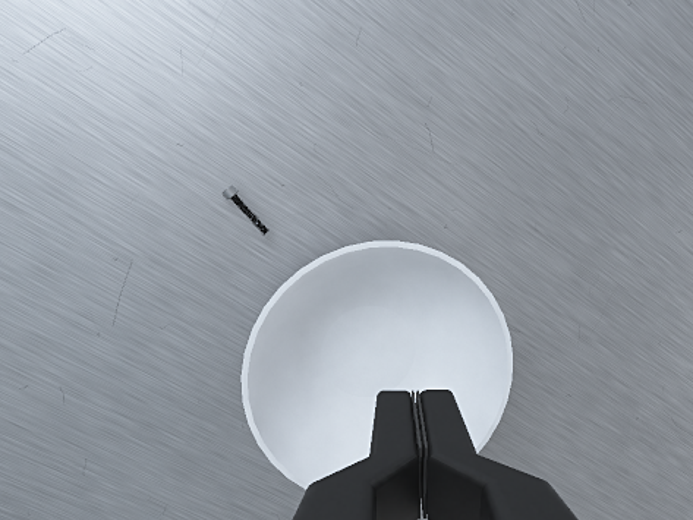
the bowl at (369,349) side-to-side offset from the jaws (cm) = left: 1.4
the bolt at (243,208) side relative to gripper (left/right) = left
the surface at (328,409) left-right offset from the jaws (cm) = left: 3.8
